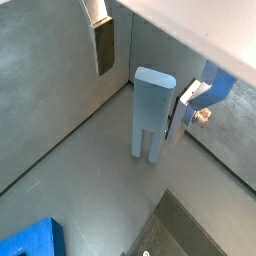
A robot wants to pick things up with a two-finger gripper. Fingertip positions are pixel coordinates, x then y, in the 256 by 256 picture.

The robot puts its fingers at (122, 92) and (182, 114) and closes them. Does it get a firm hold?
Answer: Yes

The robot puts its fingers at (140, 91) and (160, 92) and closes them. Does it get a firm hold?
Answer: No

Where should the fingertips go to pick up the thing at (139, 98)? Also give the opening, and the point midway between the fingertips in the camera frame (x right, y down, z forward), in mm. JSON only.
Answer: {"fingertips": [[127, 92], [176, 112]], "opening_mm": 72, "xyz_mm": [37, -28, 220]}

